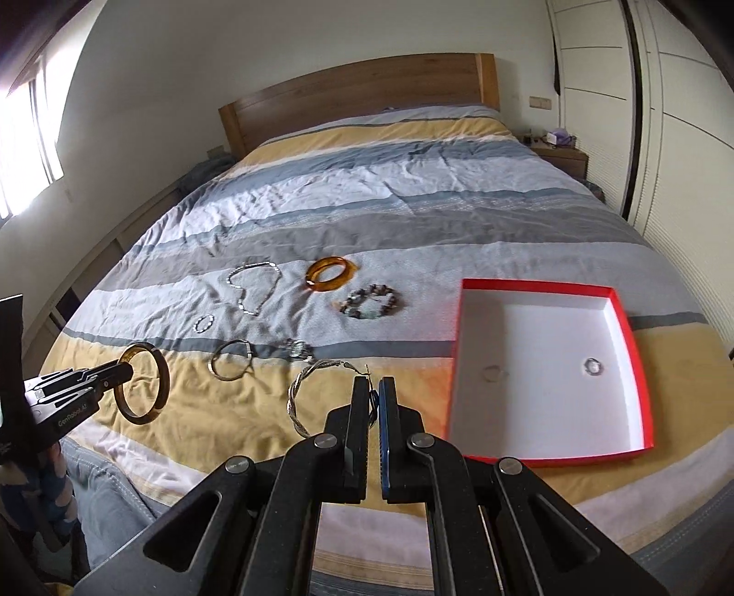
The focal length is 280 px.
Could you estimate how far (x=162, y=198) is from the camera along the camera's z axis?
148.8 cm

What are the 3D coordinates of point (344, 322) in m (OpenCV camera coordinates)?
(-0.037, 0.013, 0.357)

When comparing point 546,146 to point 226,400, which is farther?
point 546,146

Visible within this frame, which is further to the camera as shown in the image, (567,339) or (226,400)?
(226,400)

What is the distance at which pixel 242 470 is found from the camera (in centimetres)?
6.1

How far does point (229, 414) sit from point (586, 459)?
1.189 ft

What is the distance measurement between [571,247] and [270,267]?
1.731 ft

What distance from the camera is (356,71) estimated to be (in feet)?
4.127

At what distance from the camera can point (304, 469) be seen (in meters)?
0.063

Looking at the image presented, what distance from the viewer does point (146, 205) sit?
135.9 cm

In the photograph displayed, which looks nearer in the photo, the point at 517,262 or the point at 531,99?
the point at 517,262

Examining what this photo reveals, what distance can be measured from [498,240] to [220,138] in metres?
2.160

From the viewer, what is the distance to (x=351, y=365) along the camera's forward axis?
0.309 meters

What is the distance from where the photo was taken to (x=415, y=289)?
0.375m

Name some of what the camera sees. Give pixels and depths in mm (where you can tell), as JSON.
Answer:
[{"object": "amber bangle", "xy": [330, 273]}, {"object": "twisted silver hoop", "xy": [302, 399]}, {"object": "chain", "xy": [252, 288]}, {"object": "watch", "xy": [298, 348], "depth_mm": 345}, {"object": "silver bangle", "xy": [231, 364]}, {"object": "beaded bracelet", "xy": [371, 300]}]

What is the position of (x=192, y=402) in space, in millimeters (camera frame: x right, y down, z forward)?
(-232, 116, 296)

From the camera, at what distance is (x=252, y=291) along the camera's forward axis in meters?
0.447

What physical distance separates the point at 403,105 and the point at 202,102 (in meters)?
1.466
